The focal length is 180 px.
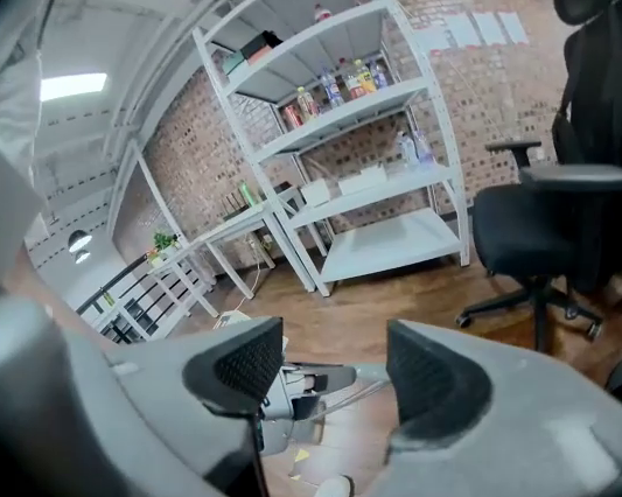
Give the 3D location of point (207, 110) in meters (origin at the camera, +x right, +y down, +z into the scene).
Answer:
(-1.084, -1.340, 1.355)

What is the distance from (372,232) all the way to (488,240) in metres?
1.01

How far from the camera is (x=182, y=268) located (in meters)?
2.40

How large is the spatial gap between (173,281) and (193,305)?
43.1 cm

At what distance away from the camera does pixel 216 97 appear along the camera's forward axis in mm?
1263

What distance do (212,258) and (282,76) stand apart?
2.43 m

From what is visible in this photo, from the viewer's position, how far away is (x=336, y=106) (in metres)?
0.67

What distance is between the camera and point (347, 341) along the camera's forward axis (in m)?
0.87

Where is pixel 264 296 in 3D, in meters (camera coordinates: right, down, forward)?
(-0.443, 0.457, 1.645)

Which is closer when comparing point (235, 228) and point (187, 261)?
point (235, 228)

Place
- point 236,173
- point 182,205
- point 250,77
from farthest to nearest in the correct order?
point 182,205 → point 236,173 → point 250,77

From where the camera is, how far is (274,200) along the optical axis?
3.183 feet

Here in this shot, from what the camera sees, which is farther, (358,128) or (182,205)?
(182,205)

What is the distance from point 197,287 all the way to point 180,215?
1071mm

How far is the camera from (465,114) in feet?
2.57

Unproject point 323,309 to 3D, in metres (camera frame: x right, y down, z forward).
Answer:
(0.080, 0.410, 1.152)

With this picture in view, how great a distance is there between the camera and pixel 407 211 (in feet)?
4.37

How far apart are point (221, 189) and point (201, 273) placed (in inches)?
54.88

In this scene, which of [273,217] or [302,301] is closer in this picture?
[273,217]

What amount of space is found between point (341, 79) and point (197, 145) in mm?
1595

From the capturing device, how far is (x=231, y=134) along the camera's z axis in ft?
4.72

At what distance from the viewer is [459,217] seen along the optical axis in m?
0.70

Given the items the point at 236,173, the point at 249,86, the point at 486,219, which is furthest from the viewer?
the point at 236,173
